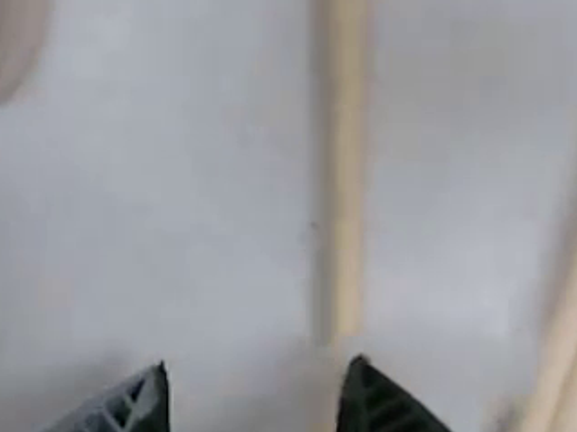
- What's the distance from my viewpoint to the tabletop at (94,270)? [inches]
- 5.6in
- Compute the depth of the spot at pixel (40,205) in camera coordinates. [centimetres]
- 14.0cm
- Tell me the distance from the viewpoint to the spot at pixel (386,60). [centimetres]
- 13.1cm
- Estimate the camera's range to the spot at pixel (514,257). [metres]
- 0.137m
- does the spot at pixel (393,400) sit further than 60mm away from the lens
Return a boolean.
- true
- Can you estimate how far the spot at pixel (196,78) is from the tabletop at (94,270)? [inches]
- 1.5in
